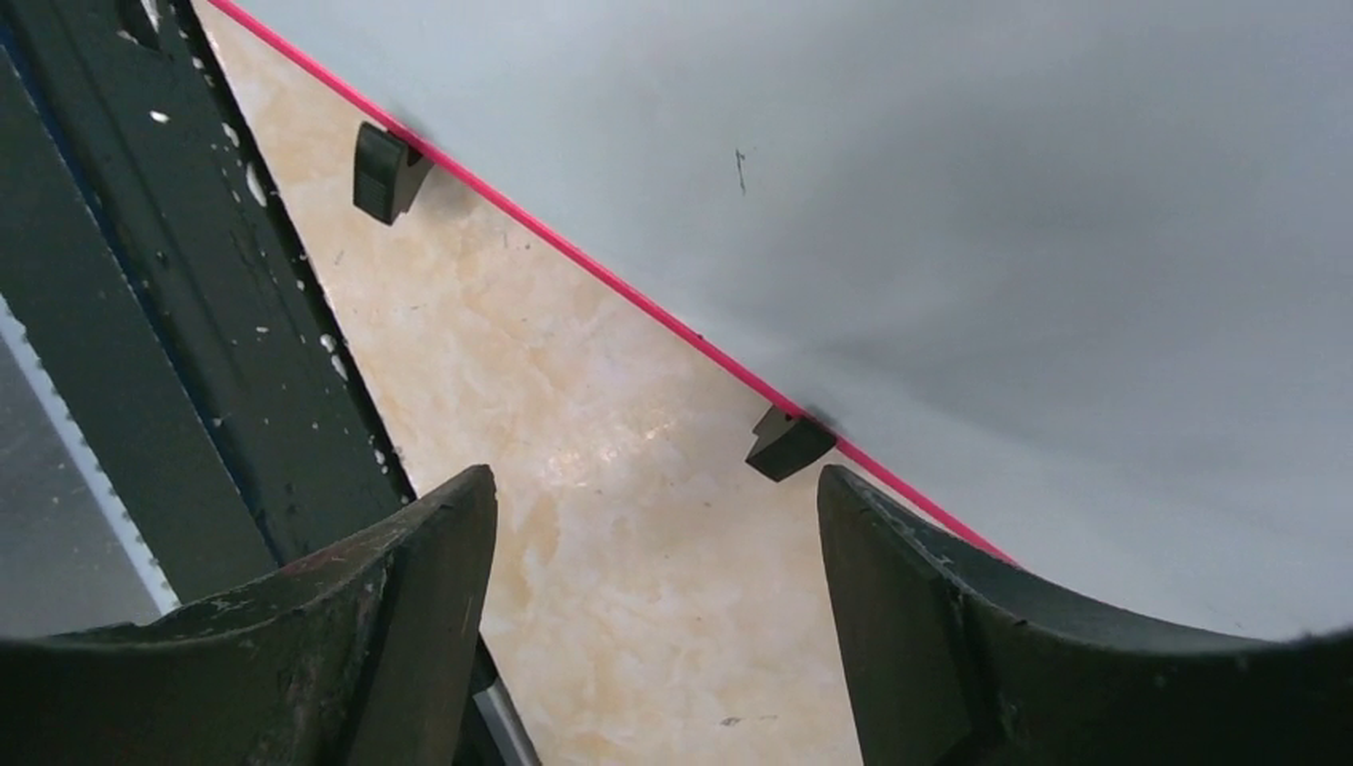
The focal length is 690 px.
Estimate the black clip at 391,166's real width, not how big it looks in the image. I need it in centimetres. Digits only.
1.9
